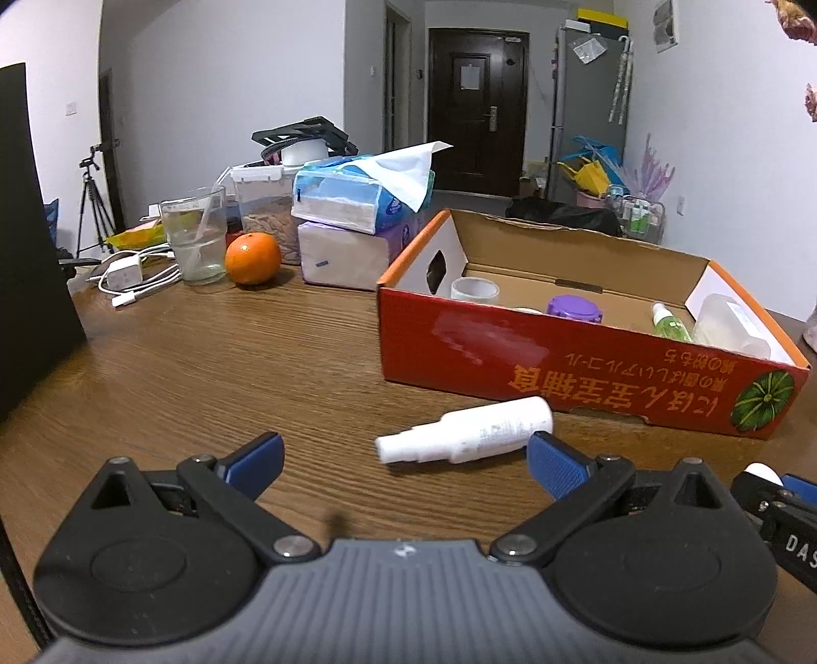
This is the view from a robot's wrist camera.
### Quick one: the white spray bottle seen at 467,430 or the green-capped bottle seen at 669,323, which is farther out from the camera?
The green-capped bottle

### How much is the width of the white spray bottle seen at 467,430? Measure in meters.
About 0.028 meters

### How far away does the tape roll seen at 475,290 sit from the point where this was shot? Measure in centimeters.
About 35.6 centimeters

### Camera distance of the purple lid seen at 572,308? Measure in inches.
About 12.9 inches

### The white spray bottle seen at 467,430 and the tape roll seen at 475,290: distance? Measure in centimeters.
About 18.9 centimeters

